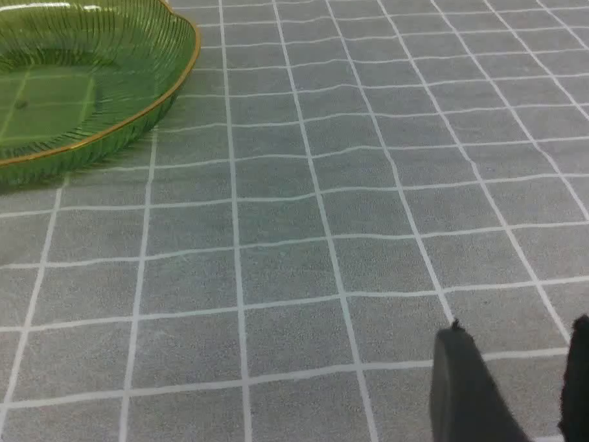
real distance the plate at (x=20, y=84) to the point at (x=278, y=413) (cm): 32.1
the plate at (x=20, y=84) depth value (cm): 42.3
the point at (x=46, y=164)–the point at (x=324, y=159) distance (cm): 15.8
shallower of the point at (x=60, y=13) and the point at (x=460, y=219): point at (x=460, y=219)
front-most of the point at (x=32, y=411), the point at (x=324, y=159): point at (x=32, y=411)
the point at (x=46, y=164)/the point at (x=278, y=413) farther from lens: point at (x=46, y=164)
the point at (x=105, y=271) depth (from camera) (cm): 28.9
